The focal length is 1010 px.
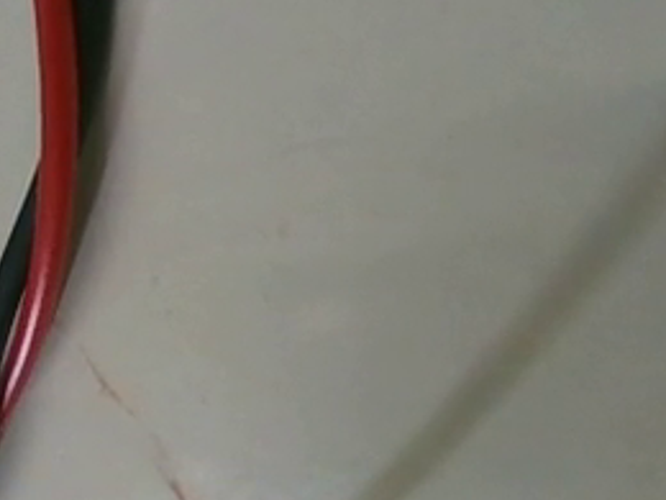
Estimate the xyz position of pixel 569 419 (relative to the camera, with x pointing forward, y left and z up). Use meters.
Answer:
(0.088, -0.021, -0.015)

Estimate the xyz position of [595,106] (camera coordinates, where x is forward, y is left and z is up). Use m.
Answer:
(0.075, -0.020, 0.011)

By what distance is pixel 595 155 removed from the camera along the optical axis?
0.077 m

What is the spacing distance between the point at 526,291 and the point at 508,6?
0.024 m

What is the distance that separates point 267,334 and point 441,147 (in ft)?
0.091

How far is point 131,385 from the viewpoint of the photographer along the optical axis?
0.109 m

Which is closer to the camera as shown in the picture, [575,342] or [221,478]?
[575,342]

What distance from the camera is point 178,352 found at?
104 mm

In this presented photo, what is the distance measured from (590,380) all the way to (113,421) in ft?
0.178

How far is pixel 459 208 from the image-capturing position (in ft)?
0.274

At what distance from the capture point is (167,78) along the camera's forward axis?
0.294 feet

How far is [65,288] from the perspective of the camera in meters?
0.106

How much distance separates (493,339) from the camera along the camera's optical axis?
0.088 m

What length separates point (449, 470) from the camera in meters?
0.096

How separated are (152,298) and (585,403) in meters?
0.044

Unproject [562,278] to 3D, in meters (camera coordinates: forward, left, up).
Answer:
(0.082, -0.019, -0.002)

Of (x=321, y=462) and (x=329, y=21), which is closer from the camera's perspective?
(x=329, y=21)

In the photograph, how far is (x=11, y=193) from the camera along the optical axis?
0.339 ft
